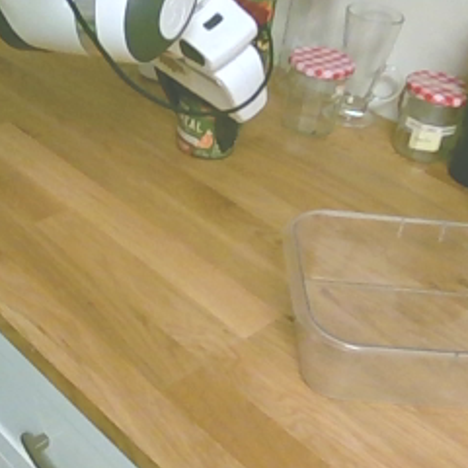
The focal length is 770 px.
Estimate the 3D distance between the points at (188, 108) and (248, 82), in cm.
18.5
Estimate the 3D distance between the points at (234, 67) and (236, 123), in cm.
13.2
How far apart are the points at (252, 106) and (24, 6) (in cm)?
24.9
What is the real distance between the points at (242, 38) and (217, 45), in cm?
2.6
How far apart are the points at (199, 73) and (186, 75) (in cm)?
3.3
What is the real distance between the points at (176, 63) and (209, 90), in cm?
5.2
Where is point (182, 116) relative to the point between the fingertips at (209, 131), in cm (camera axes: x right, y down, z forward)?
-3.3, -2.0, 0.6
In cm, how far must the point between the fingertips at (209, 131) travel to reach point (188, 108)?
3.9
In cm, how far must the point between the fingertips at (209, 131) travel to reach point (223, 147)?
4.2
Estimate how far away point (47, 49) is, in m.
0.679
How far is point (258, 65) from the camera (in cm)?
74.7
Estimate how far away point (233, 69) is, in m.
0.736
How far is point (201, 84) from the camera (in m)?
0.799
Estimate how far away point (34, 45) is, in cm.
67.8
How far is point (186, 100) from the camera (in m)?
0.915
